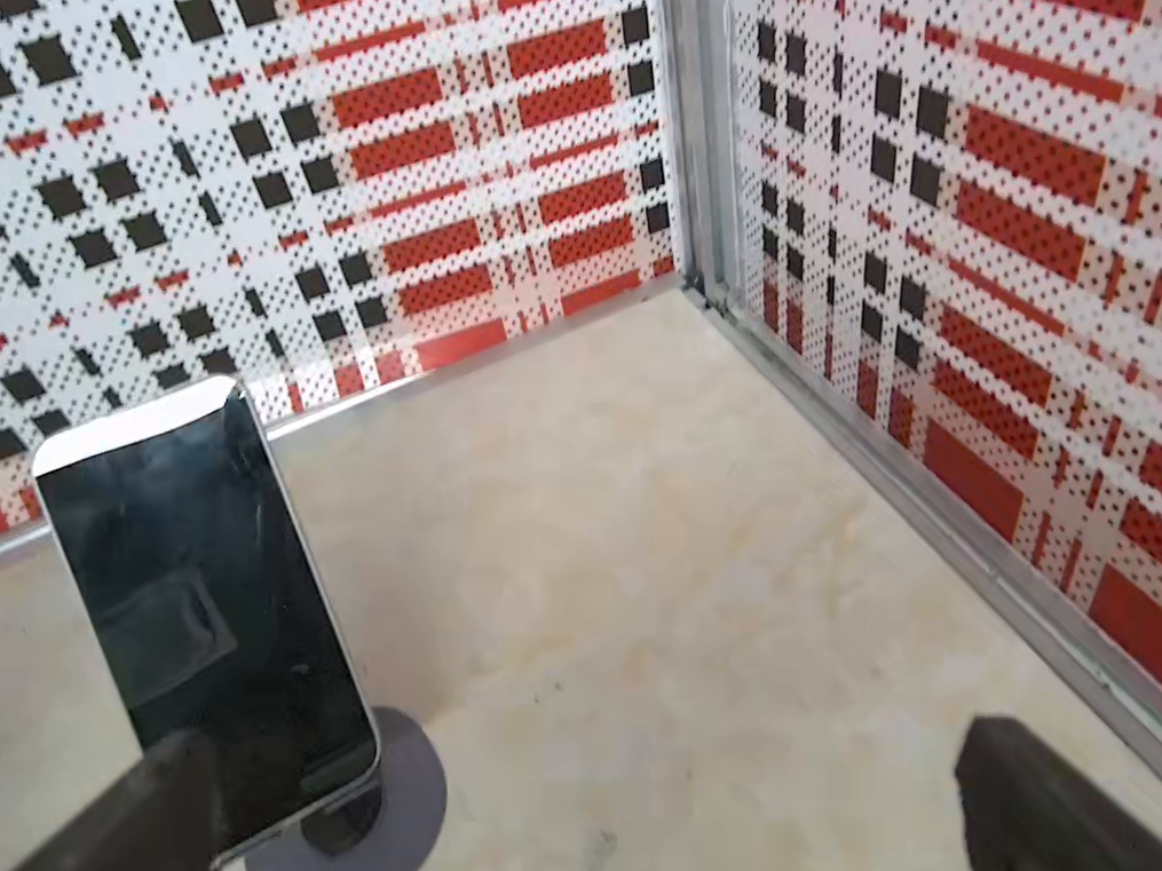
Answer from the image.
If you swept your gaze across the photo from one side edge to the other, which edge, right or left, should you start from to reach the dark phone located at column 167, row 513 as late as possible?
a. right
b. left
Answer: a. right
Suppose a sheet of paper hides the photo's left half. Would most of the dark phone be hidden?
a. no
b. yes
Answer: b. yes
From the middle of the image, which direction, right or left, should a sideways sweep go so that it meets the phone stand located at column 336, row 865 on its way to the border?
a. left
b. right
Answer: a. left
